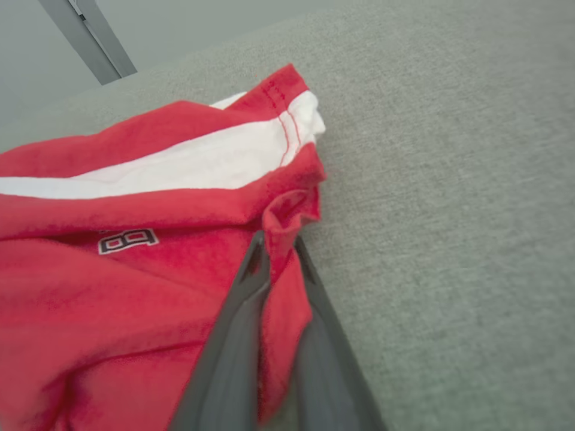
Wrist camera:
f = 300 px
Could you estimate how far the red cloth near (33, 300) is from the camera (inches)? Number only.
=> 4.0
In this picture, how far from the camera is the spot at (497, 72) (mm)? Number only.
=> 148
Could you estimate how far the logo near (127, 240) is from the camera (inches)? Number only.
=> 4.7
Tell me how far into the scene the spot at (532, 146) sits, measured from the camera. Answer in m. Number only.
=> 0.118
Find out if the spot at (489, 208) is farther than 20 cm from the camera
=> no
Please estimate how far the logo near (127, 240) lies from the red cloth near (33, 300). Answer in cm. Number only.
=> 3.9
